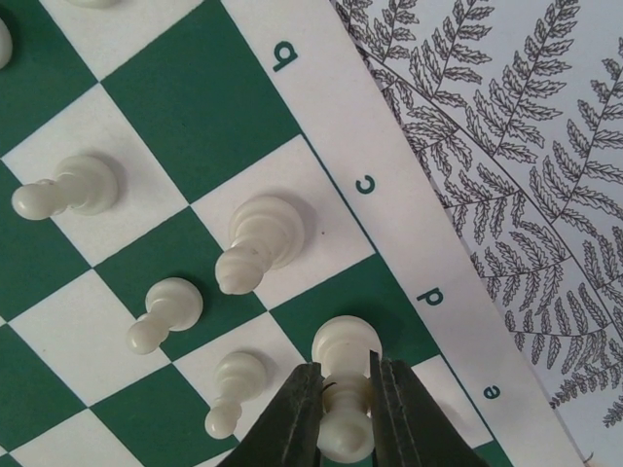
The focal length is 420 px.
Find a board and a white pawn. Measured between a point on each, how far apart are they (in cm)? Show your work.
Board: at (215, 94), depth ≈ 10.3 cm
White pawn: at (172, 297), depth ≈ 11.5 cm
Difference across the image ≈ 5.4 cm
Depth difference = 11.5 - 10.3 = 1.2 cm
Total distance = sqrt(difference across the image^2 + depth difference^2) = sqrt(5.4^2 + 1.2^2) = 5.5 cm
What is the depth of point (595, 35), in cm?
9.5
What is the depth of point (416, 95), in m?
0.102
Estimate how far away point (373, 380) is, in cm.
8.6
